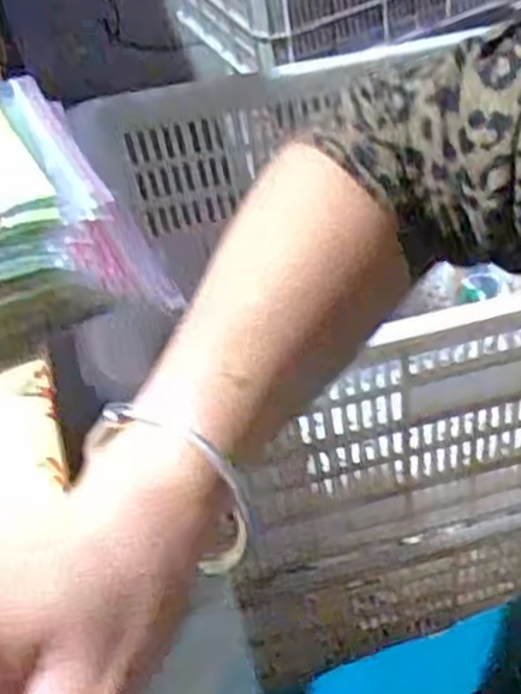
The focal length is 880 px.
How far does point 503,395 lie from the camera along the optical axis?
0.74 m

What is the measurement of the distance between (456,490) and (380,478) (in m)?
0.09

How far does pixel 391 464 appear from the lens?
0.78m

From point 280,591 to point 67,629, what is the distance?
26.67 inches

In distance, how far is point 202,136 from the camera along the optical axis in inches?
37.85

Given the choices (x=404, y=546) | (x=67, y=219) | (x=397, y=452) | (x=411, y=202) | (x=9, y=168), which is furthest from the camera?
(x=404, y=546)

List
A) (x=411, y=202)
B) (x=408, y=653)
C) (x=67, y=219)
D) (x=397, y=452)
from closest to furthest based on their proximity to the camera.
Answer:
(x=411, y=202)
(x=67, y=219)
(x=408, y=653)
(x=397, y=452)

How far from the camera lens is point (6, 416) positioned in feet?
1.67

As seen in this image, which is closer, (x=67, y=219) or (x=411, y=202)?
(x=411, y=202)

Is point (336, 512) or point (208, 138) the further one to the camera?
point (208, 138)

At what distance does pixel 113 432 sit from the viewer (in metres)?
0.30

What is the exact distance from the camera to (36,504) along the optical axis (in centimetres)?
46.3

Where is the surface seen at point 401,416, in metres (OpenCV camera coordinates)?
(0.120, 0.059, 0.735)

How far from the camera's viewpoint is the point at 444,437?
76.9 centimetres

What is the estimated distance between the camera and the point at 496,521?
0.87 metres

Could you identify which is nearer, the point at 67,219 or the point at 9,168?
the point at 67,219

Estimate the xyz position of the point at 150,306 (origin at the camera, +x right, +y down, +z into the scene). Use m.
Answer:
(-0.066, -0.024, 0.562)

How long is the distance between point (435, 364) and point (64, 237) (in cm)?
32.3

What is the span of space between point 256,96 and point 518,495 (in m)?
0.49

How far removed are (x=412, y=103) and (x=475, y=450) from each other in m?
0.49

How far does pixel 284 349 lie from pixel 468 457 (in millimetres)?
519

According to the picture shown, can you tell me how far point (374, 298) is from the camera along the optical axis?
364 millimetres

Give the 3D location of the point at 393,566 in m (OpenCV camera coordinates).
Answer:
(0.137, 0.228, 0.890)
